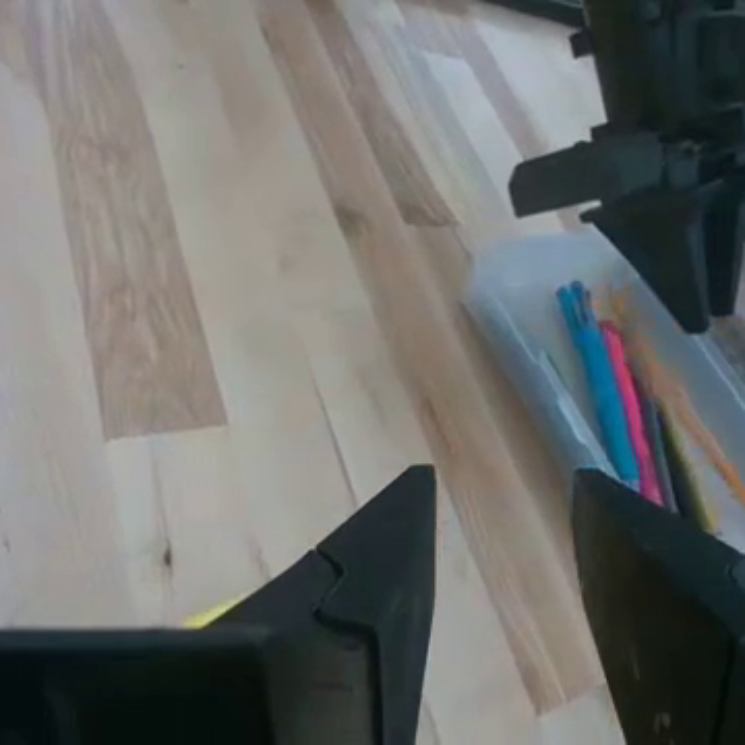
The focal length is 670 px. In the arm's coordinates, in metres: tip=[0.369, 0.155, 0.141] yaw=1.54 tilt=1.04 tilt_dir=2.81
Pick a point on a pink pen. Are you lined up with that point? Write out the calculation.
Pink pen: at (613, 338)
Going straight down, the gripper lands at: (260, 672)
Gap right in the picture ≈ 0.176 m
Gap up in the picture ≈ 0.200 m
Picture right, in the arm's axes = (cos(yaw), sin(yaw)) = (cos(1.54), sin(1.54)) = (0.031, 1.000)
Picture up, in the arm's axes = (-sin(yaw), cos(yaw)) = (-1.000, 0.031)
Move = gap right × picture right + gap up × picture up = 0.176 × (0.031, 1.000) + 0.200 × (-1.000, 0.031) = (-0.195, 0.182) m
Target = tip + move = (0.369, 0.155) + (-0.195, 0.182) = (0.174, 0.337) m
Length of the move = √((-0.195)² + 0.182²) = 0.267 m
Lined up (within 0.02 m)? 0.267 ≥ 0.02, so no
